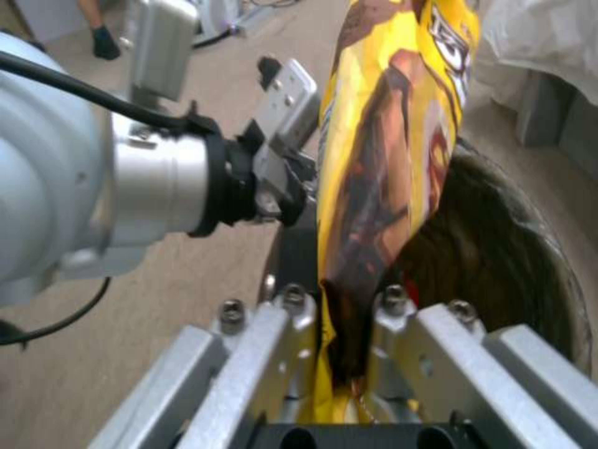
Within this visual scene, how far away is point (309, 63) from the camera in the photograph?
1337 millimetres

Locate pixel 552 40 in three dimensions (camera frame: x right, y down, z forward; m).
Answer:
(0.565, -0.309, 0.681)

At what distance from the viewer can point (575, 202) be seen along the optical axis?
68.0 cm

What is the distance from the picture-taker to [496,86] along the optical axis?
34.50 inches

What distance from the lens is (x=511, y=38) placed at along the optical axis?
2.576 ft

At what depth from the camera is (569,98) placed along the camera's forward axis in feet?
2.346

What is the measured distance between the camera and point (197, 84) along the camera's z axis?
1.429 meters

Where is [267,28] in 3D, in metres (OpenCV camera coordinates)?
(-0.179, -0.796, 1.645)

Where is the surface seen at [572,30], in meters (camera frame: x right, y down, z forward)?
(0.566, -0.302, 0.633)

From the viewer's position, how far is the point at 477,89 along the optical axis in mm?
956

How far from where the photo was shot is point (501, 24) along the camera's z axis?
773 mm

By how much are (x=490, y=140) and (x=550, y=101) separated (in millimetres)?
139

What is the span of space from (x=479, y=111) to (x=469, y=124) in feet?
0.182

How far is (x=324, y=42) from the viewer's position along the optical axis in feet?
4.722
